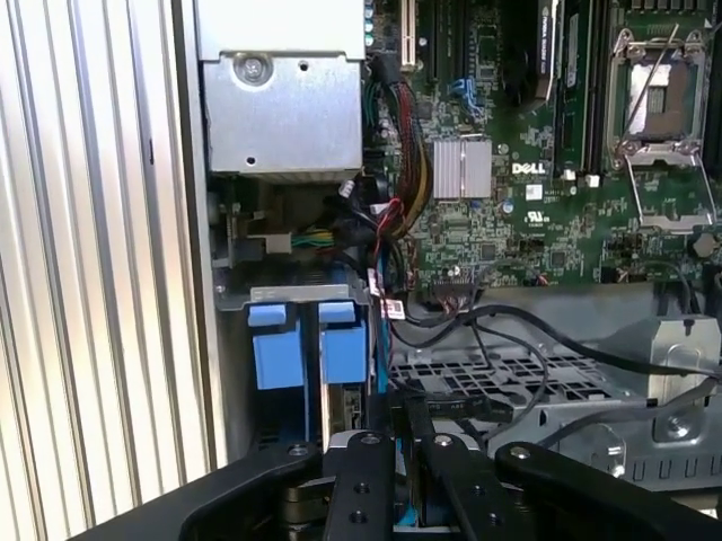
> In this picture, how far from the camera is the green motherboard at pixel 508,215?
34.3 cm
